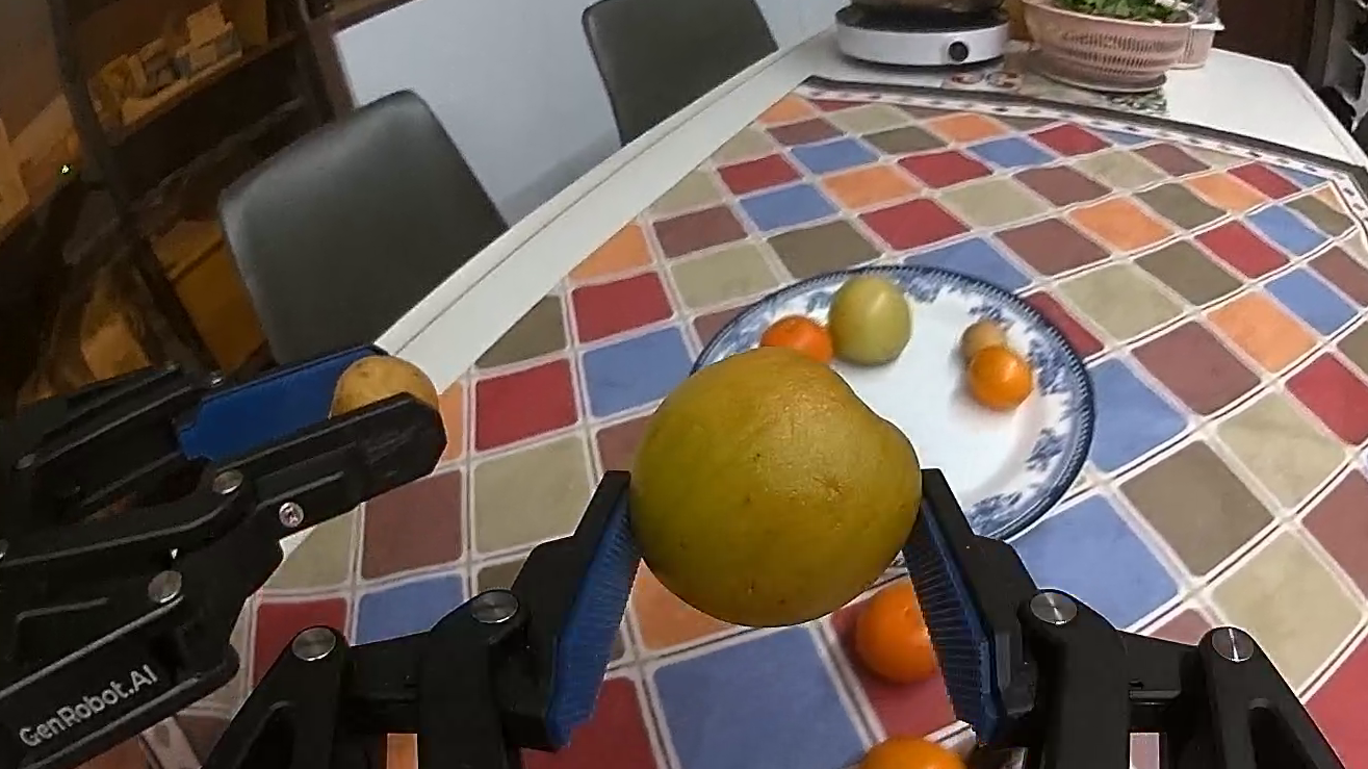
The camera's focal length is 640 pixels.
For the large yellow fruit at (771, 489) to get to the blue-rimmed plate at (1008, 466), it must be dragged across the image to the right.
toward the large yellow fruit at (771, 489), the camera-relative depth direction for the green fruit at (869, 321): closer
the depth move for the blue-rimmed plate at (1008, 466) to reach the large yellow fruit at (771, 489), relative to the camera, is closer
The vertical direction in the picture that takes the green fruit at (869, 321) to the blue-rimmed plate at (1008, 466) is down.
